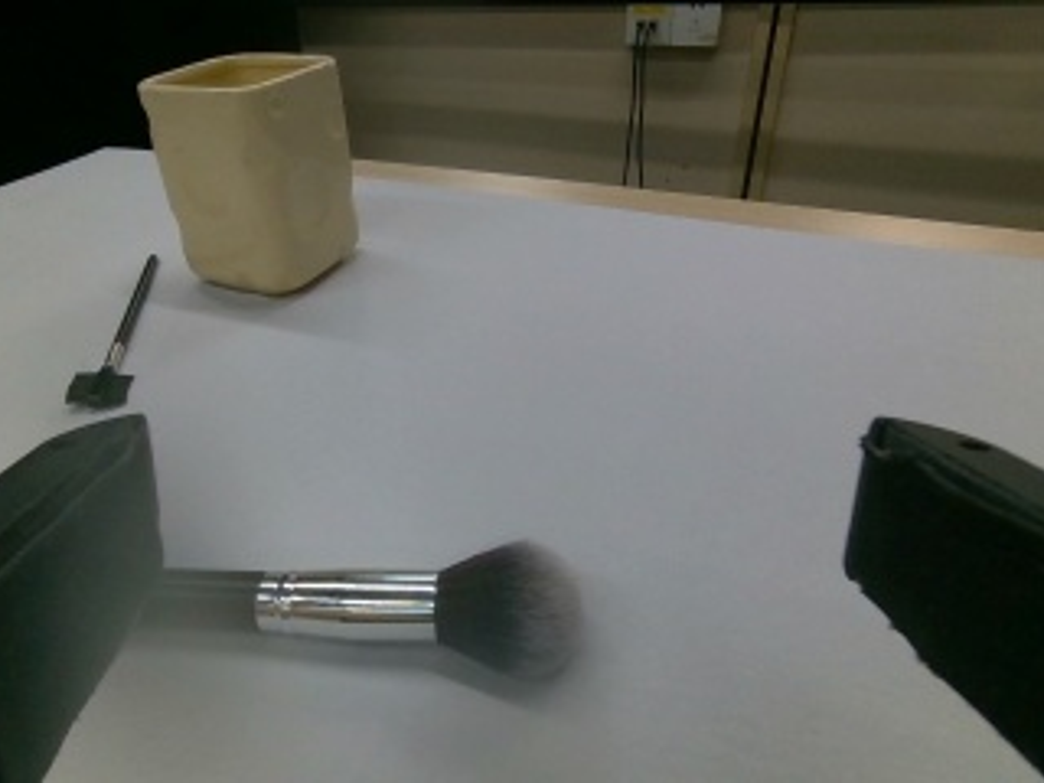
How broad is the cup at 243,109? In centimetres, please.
10
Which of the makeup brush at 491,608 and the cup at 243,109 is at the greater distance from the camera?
cup
